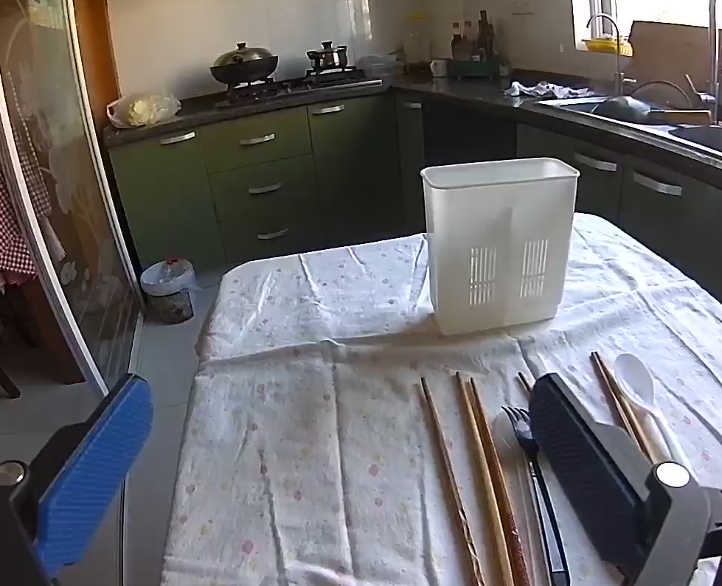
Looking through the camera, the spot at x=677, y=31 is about 985 mm away.
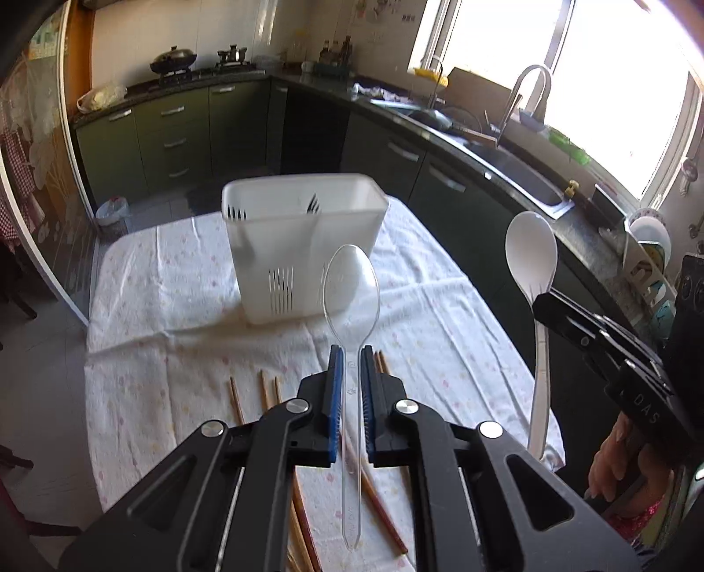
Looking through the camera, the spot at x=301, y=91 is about 1088 mm away.
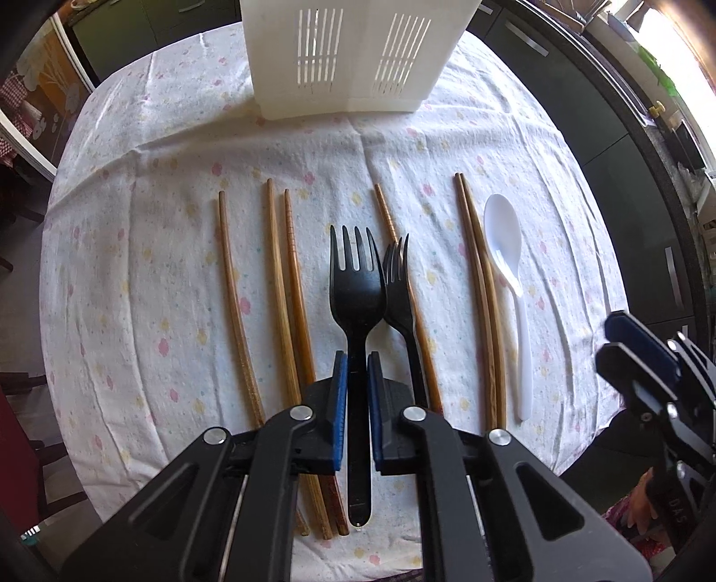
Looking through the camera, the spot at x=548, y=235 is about 194 mm away.
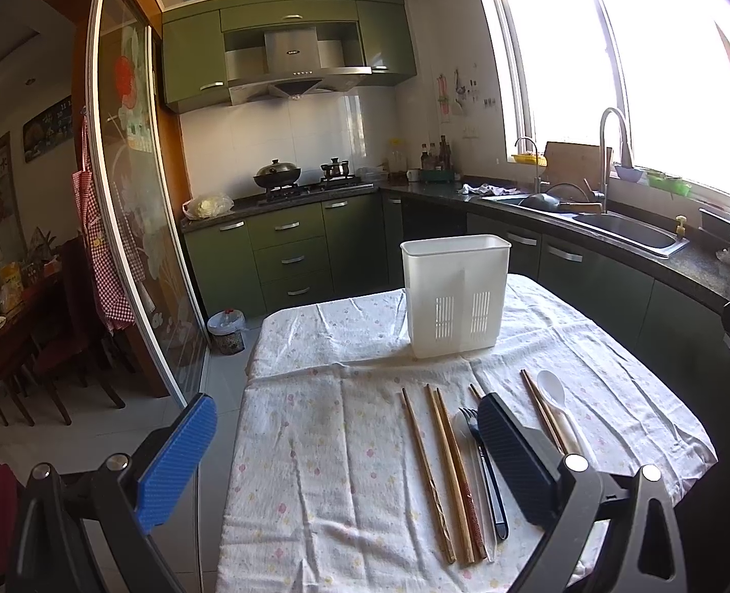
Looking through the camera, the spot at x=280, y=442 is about 320 mm away.
